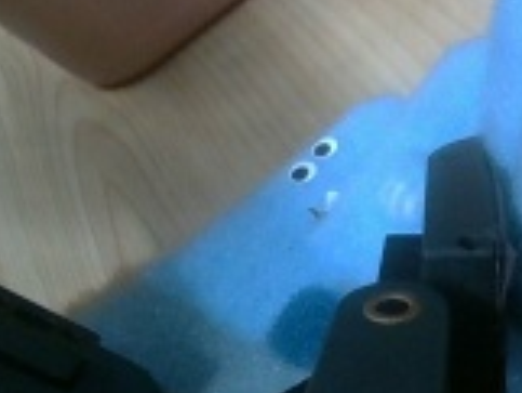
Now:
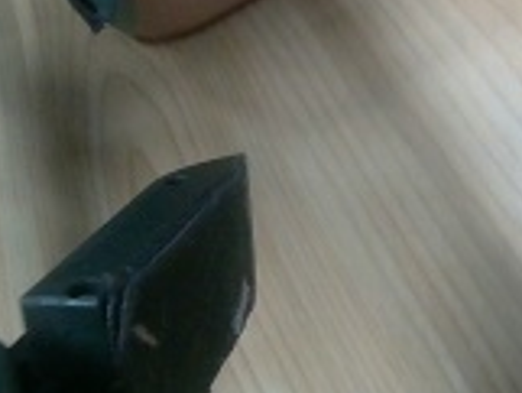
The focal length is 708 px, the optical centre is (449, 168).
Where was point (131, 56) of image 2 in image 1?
[95, 103]
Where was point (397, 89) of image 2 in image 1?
[322, 93]
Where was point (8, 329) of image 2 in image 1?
hidden
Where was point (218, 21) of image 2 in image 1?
[166, 60]
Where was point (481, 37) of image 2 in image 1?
[388, 37]
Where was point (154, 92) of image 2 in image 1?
[118, 131]
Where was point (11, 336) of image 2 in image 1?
hidden
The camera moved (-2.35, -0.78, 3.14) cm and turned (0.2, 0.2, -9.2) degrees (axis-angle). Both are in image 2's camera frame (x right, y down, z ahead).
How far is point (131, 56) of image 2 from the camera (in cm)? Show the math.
Match in image 1: (95, 103)
Lens distortion: small
Corrected for the turn = (95, 103) rotated by (-0.2, -0.2, 9.2) degrees = (107, 49)
Shift in x = 107 - 131 = -24 px
Pixels from centre = 107 - 449 = -342 px
Depth = (focal length * move right - pixels from centre * move ahead) / shift = (708 * (-2.35) - (-342) * 3.14) / (-24) = (-1663.8 - (-1073.88)) / (-24) = -589.92 / (-24) = 24.6 cm
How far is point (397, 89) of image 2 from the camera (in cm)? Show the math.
Match in image 1: (322, 93)
Lens distortion: small
Corrected for the turn = (322, 93) rotated by (-0.2, -0.2, 9.2) degrees = (333, 76)
Shift in x = 333 - 397 = -64 px
Pixels from centre = 333 - 449 = -116 px
Depth = (focal length * move right - pixels from centre * move ahead) / shift = (708 * (-2.35) - (-116) * 3.14) / (-64) = (-1663.8 - (-364.24)) / (-64) = -1299.56 / (-64) = 20.3 cm
